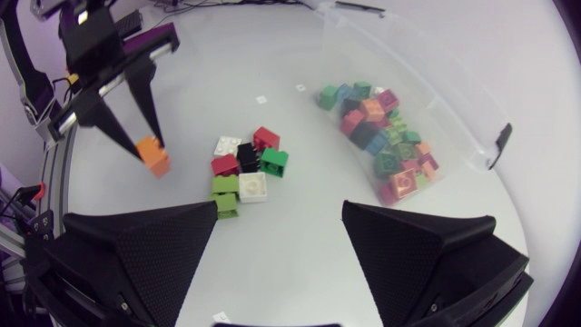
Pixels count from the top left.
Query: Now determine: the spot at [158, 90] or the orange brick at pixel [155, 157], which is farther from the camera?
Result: The spot at [158, 90] sits farther back.
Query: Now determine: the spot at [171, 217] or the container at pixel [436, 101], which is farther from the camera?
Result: The container at pixel [436, 101] sits farther back.
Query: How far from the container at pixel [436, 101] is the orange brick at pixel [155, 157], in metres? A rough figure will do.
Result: The distance is about 0.25 metres.
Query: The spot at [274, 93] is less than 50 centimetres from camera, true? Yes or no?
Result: Yes
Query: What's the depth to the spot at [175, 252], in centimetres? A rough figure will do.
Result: Its depth is about 6 centimetres.
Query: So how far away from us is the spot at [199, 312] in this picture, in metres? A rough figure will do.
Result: The depth is 0.17 metres.
